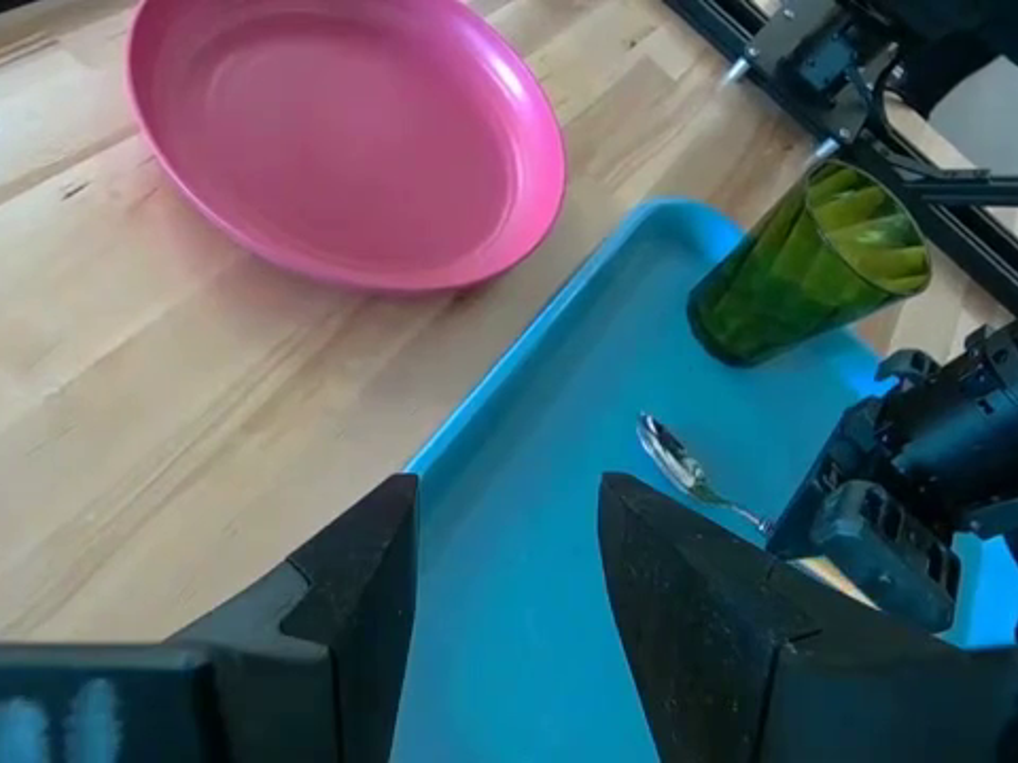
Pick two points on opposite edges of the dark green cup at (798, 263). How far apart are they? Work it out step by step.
Physical size ≈ 7.5 cm
Edge pixels: (774, 208), (827, 328)
Apparent size = √((827 - 774)² + (328 - 208)²) = 131 px
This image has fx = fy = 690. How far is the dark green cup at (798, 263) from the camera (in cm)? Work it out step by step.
Depth = focal length · physical size / apparent size = 690 · 7.5 / 131 = 39.5 cm
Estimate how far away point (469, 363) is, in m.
0.379
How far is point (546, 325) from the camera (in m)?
0.384
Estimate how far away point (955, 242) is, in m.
0.622
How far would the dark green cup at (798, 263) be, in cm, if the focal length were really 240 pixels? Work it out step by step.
Depth = focal length · physical size / apparent size = 240 · 7.5 / 131 = 13.7 cm
